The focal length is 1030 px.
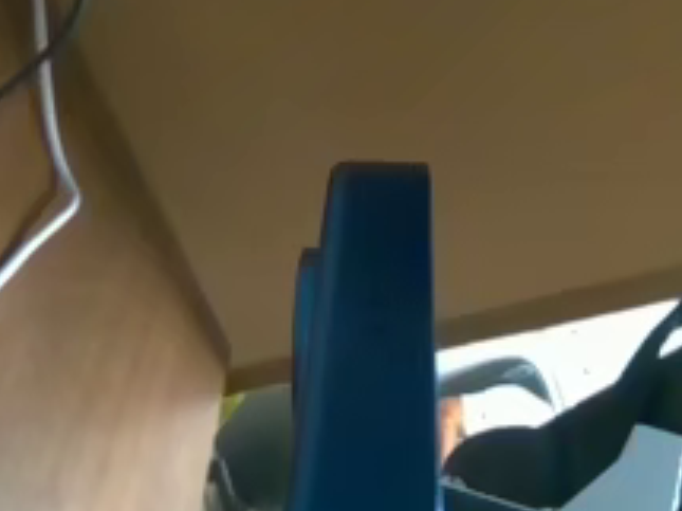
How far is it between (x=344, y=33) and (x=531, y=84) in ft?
0.53

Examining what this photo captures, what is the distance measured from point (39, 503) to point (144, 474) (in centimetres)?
15.5

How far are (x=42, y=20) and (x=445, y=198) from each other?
1.224 feet

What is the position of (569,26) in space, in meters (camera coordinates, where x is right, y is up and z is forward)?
(0.187, 0.186, 0.845)

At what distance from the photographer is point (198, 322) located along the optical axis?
987 millimetres

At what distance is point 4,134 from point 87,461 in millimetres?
234

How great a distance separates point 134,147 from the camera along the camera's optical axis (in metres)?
0.95

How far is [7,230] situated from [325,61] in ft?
1.04

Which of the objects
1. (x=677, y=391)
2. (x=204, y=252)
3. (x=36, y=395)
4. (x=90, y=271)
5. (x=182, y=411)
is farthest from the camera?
(x=204, y=252)

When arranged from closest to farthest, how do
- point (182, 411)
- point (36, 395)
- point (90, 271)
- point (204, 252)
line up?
point (36, 395), point (90, 271), point (182, 411), point (204, 252)

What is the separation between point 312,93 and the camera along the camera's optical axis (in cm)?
90.1

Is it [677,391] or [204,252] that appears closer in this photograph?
[677,391]

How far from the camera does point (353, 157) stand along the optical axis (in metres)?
0.93

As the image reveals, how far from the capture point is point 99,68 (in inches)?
35.87

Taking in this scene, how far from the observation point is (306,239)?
0.98m

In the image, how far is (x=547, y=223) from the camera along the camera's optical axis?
942 millimetres

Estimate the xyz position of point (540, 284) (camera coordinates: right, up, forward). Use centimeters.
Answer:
(19.2, -2.8, 97.9)

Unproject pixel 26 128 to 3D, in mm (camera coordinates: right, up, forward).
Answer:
(-229, 92, 771)

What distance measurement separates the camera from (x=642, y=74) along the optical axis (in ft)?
2.82

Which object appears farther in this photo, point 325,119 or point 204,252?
point 204,252

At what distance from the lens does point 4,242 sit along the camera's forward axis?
69.2 centimetres

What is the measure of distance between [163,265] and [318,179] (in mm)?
161
